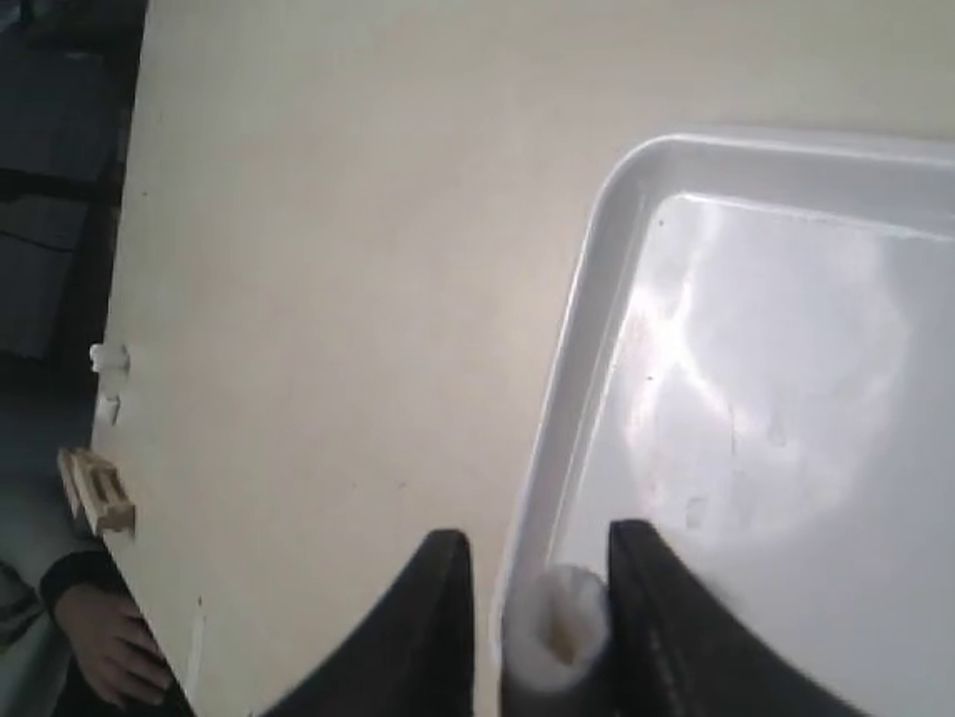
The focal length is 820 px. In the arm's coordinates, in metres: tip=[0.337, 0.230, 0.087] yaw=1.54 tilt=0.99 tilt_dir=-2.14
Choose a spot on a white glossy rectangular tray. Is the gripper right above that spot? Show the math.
White glossy rectangular tray: at (809, 379)
Spot straight below the gripper: (898, 548)
Gap right in the image ≈ -0.021 m
Gap up in the image ≈ 0.039 m
Image right, in the arm's axes = (cos(yaw), sin(yaw)) = (cos(1.54), sin(1.54)) = (0.031, 1.000)
Image up, in the arm's axes = (-sin(yaw), cos(yaw)) = (-1.000, 0.031)
Move = gap right × image right + gap up × image up = -0.021 × (0.031, 1.000) + 0.039 × (-1.000, 0.031) = (-0.040, -0.020) m
Target = tip + move = (0.337, 0.230) + (-0.040, -0.020) = (0.297, 0.210) m
Distance to move = √((-0.040)² + (-0.020)²) = 0.045 m
Lined up (within 0.02 m)? 0.045 ≥ 0.02, so no
